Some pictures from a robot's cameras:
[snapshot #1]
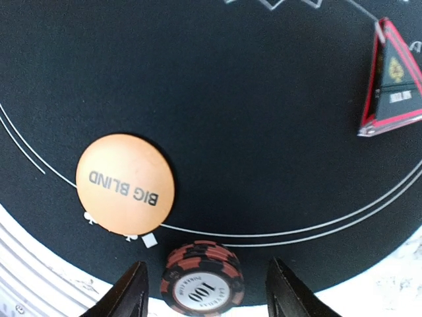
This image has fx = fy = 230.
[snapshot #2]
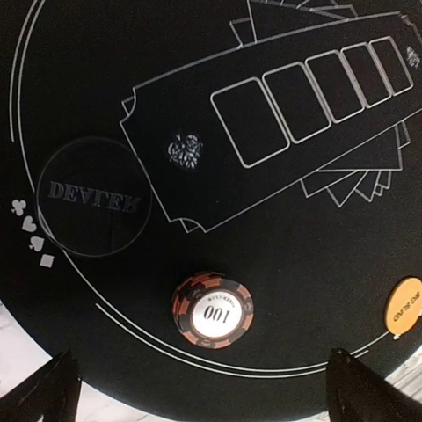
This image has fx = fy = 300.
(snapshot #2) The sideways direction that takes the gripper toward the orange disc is right.
